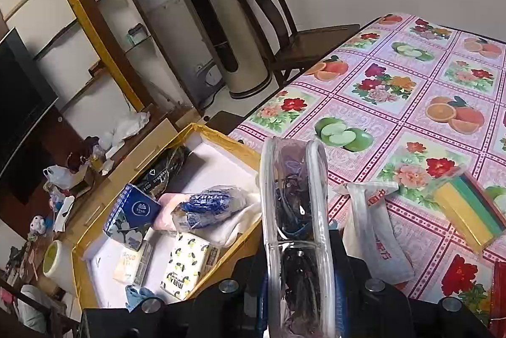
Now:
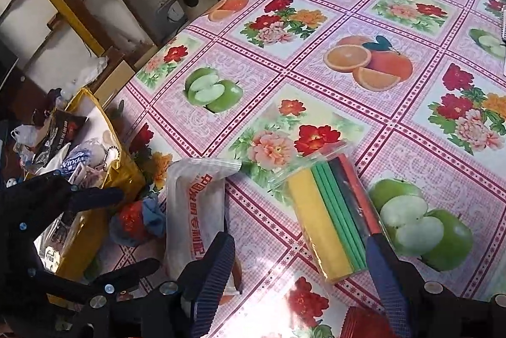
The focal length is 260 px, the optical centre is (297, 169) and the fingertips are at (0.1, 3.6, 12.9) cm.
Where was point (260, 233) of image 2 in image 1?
[420, 231]
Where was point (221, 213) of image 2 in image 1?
[388, 221]
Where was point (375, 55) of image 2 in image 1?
[458, 110]
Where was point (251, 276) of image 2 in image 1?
[420, 263]
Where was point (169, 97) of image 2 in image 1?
[301, 138]
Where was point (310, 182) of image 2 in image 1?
[453, 190]
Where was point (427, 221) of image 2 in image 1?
out of view
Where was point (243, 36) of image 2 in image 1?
[356, 95]
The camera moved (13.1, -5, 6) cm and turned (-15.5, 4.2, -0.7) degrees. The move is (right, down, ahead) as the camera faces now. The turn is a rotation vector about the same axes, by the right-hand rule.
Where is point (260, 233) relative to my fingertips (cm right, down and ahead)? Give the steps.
Same point in image 1: (420, 231)
Lens distortion: too large to triangulate
Depth ≈ 18.8 cm
Right of the camera = (x - centre x) · depth / focal length = (260 - 297) · 18.8 / 260 = -2.7 cm
Down from the camera = (y - centre y) · depth / focal length = (233 - 169) · 18.8 / 260 = 4.6 cm
From the fingertips = (right, down, depth) - fingertips = (-2.7, 4.6, 18.8) - (0.1, 3.6, 12.9) = (-2.8, 1.0, 5.9) cm
Between the fingers? no
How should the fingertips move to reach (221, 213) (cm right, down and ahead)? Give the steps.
Same point in image 1: (388, 221)
Lens distortion: small
With the camera's turn undone = (388, 221) rotated by (15.5, -4.2, 0.7) degrees = (365, 151)
Disparity in x = 365 - 221 = 144 px
Pixels from centre = 365 - 297 = 68 px
Depth = (focal length · move right - pixels from centre · move ahead) / disparity = (260 · 13.1 - 68 · 6) / 144 = (3406 - 408) / 144 = 2998 / 144 = 20.8 cm
Right of the camera ≈ -6.4 cm
Down from the camera ≈ 3.7 cm
From the fingertips = (right, down, depth) - fingertips = (-6.4, 3.7, 20.8) - (0.1, 3.6, 12.9) = (-6.5, 0.1, 7.9) cm
Between the fingers? no
